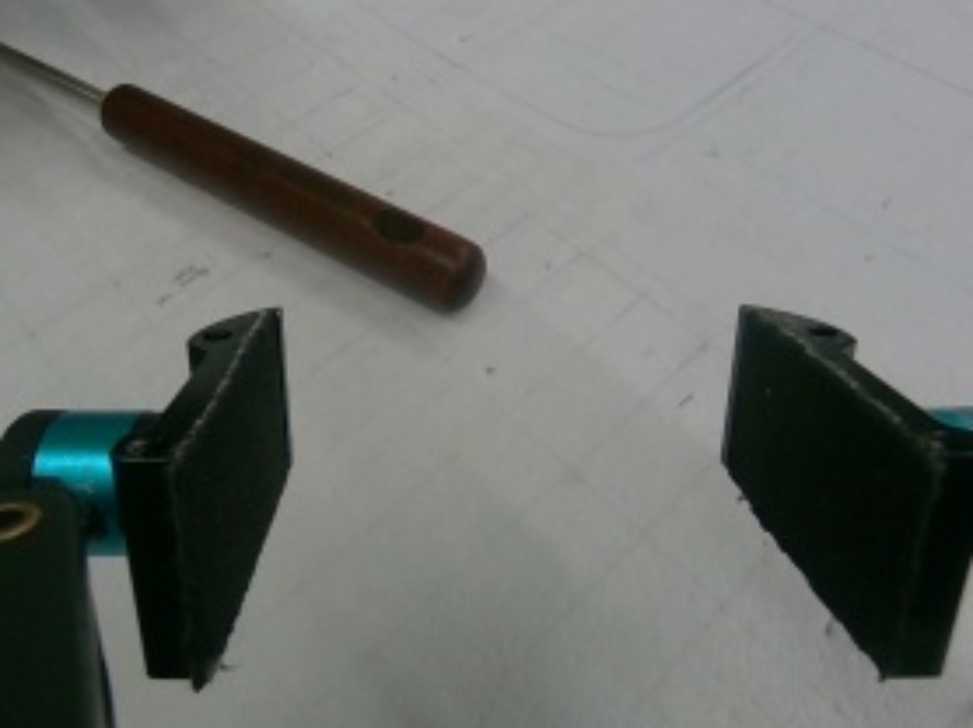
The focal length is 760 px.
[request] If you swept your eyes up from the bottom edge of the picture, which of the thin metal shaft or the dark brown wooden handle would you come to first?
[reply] The dark brown wooden handle.
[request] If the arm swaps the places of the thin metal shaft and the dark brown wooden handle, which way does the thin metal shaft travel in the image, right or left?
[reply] Right.
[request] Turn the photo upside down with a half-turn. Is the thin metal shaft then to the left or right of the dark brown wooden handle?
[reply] Right.
